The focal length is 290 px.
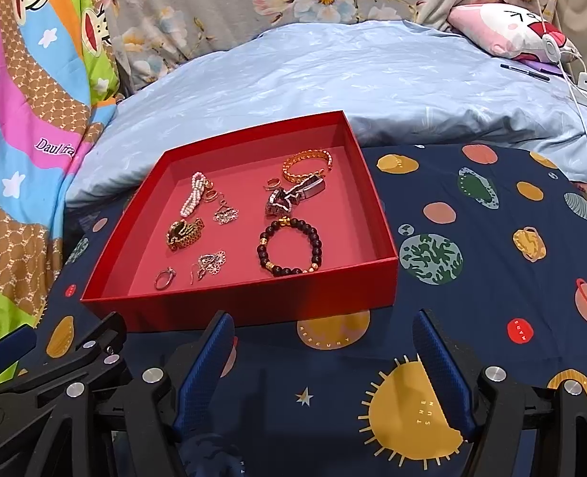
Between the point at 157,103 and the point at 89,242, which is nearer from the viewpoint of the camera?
the point at 89,242

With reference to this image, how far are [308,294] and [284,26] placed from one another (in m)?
1.06

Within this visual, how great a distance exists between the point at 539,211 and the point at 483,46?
75.0 cm

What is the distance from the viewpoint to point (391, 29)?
76.9 centimetres

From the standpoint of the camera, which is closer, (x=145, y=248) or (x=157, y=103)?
(x=145, y=248)

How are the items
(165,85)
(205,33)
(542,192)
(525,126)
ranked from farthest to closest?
(205,33) → (165,85) → (525,126) → (542,192)

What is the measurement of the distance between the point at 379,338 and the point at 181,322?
0.455 ft

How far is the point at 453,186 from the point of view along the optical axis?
26.2cm

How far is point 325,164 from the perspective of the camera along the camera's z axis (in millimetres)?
330

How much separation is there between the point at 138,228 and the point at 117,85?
0.85 m

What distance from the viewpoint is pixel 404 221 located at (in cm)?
24.2

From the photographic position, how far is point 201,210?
0.32 metres

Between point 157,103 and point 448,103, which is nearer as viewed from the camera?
point 448,103

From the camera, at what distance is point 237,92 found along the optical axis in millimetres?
521

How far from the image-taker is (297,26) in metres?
0.85

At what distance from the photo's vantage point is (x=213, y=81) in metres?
0.66

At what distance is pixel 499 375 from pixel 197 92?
72.8cm

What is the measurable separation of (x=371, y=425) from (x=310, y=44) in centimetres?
96.2

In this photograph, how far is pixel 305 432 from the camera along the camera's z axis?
142 millimetres

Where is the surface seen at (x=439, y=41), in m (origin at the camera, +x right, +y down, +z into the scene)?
(0.451, -0.643, 0.707)

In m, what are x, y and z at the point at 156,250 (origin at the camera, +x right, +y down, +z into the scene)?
(-0.145, 0.013, 0.287)

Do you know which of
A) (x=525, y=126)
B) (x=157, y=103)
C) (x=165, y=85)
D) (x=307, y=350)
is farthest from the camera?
(x=165, y=85)

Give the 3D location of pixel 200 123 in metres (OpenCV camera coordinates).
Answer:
(-0.152, -0.183, 0.433)
